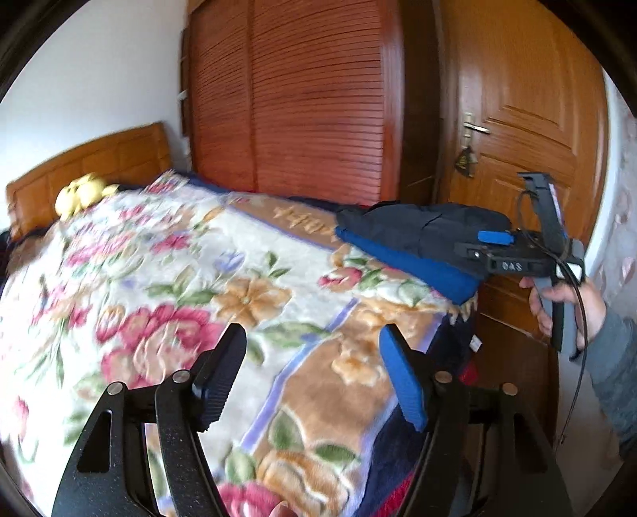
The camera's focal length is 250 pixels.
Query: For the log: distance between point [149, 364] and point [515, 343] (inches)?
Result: 64.4
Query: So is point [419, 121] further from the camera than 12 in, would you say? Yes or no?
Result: Yes
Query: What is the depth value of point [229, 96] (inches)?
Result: 37.4
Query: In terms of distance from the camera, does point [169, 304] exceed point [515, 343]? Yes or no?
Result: No
